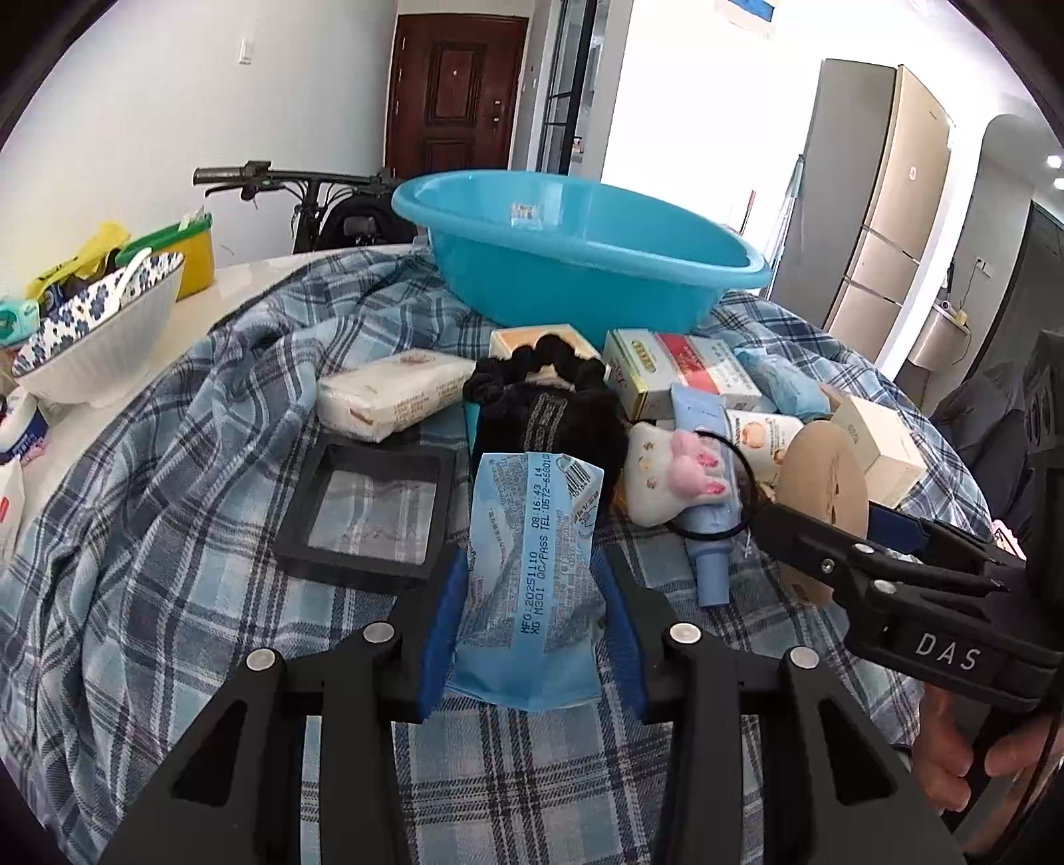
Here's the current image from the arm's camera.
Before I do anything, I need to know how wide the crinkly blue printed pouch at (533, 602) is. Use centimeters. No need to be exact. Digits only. 3
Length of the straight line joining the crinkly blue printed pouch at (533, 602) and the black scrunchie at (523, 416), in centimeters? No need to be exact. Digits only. 9
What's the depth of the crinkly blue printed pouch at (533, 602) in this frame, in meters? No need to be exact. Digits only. 0.09
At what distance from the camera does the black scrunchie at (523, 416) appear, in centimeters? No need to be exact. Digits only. 17
